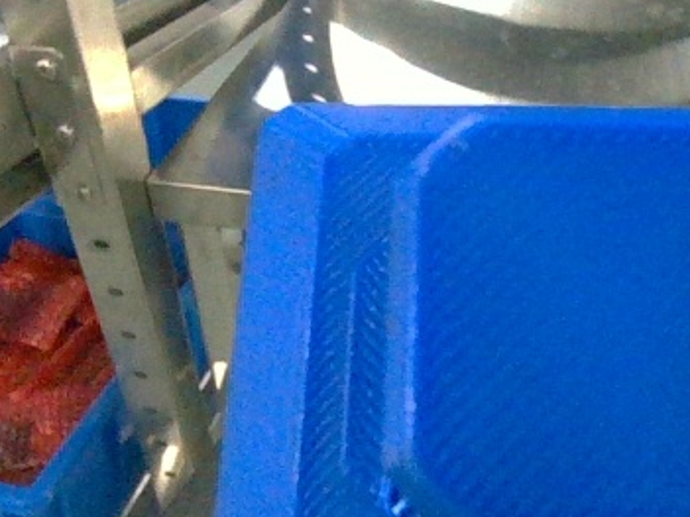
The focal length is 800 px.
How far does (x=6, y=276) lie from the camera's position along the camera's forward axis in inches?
44.84

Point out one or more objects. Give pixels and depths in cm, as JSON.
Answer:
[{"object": "rack", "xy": [59, 122], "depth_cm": 55.5}, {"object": "steel table", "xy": [569, 24], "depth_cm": 84.5}]

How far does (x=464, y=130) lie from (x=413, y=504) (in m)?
0.03

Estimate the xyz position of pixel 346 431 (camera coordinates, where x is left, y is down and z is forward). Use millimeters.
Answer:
(0, 15, 70)

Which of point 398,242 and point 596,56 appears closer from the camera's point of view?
point 398,242

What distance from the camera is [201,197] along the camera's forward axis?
0.62 metres

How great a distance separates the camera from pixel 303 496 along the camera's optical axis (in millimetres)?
69

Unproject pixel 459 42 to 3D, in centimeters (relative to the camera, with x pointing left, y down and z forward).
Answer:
(-12.0, -22.7, 81.5)

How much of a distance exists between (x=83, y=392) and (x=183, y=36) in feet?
1.48

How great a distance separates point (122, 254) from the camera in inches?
24.80

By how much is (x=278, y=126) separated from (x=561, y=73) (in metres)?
0.73

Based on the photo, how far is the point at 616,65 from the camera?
0.76 m

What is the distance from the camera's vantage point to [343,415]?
70 millimetres

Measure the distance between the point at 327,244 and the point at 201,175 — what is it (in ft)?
1.85

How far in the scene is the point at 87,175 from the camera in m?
0.58

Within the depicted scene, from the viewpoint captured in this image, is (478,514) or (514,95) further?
(514,95)

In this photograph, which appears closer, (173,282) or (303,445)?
(303,445)

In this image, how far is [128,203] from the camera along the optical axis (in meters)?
0.60
